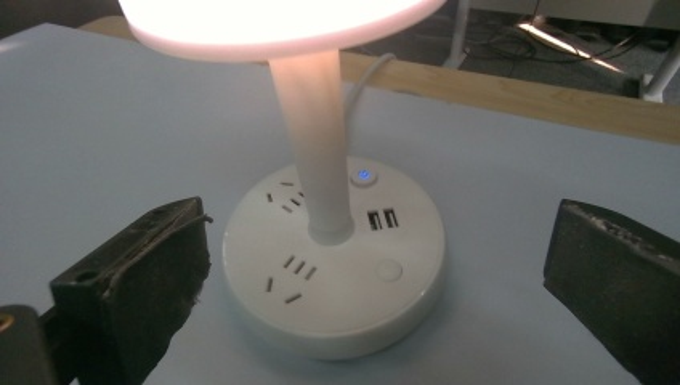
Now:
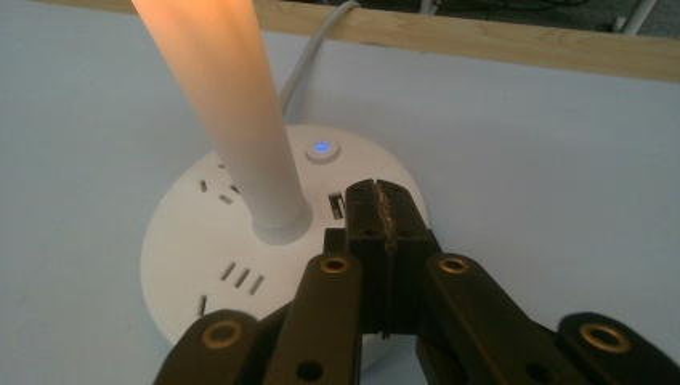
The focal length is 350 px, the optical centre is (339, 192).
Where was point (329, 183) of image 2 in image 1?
[368, 203]
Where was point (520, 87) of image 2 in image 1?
[531, 138]
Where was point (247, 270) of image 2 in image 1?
[303, 262]
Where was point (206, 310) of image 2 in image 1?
[272, 288]
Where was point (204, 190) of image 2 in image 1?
[270, 200]
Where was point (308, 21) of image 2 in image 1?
[352, 69]
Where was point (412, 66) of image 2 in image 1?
[439, 114]
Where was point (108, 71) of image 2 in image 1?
[185, 100]
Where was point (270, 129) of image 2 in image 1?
[338, 158]
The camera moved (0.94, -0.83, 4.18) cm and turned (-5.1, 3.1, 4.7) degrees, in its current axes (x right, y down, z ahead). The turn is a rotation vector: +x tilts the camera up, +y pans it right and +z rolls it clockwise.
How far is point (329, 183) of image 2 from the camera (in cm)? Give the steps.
Same point in image 1: (368, 203)
Lens distortion: small
With the camera's turn undone = (368, 203) rotated by (5.1, -3.1, -4.7) degrees = (349, 170)
Shift in x = 349 - 329 = 20 px
Pixels from centre = 349 - 339 = 10 px
Depth = (focal length * move right - pixels from centre * move ahead) / shift = (350 * 0.94 - 10 * 4.18) / 20 = (329 - 41.8) / 20 = 287.2 / 20 = 14.4 cm
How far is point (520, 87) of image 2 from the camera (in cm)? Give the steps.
Same point in image 1: (531, 138)
Lens distortion: small
With the camera's turn undone = (531, 138) rotated by (5.1, -3.1, -4.7) degrees = (504, 93)
Shift in x = 504 - 520 = -16 px
Pixels from centre = 504 - 339 = 165 px
Depth = (focal length * move right - pixels from centre * move ahead) / shift = (350 * 0.94 - 165 * 4.18) / (-16) = (329 - 689.7) / (-16) = -360.7 / (-16) = 22.5 cm
